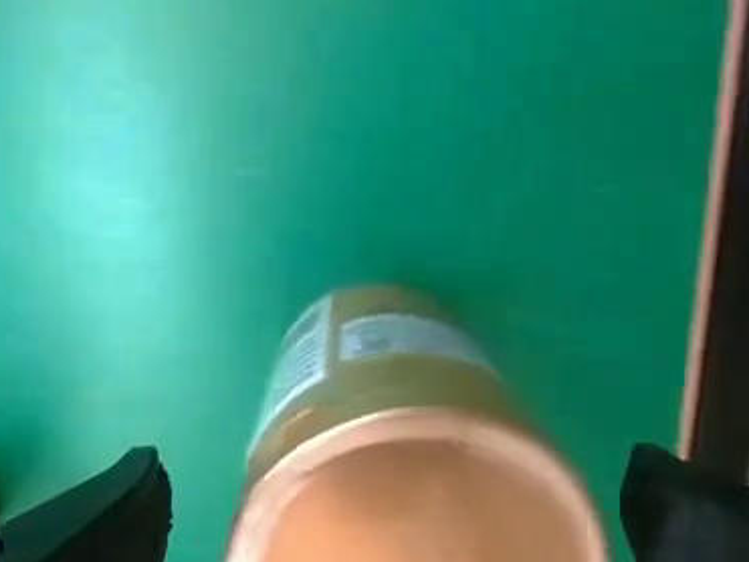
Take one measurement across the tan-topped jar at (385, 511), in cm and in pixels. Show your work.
Real size ≈ 5.5 cm
Edges: (247, 482), (606, 558)
Size in pixels = sqrt((606 - 247)^2 + (558 - 482)^2) = 367 px
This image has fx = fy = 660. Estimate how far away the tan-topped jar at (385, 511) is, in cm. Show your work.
Depth = focal length * real size / size in pixels = 660 * 5.5 / 367 = 9.9 cm
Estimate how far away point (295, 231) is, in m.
0.19
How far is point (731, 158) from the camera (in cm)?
18.6
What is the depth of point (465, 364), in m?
0.12
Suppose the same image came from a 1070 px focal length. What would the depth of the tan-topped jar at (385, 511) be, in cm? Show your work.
Depth = focal length * real size / size in pixels = 1070 * 5.5 / 367 = 16.0 cm
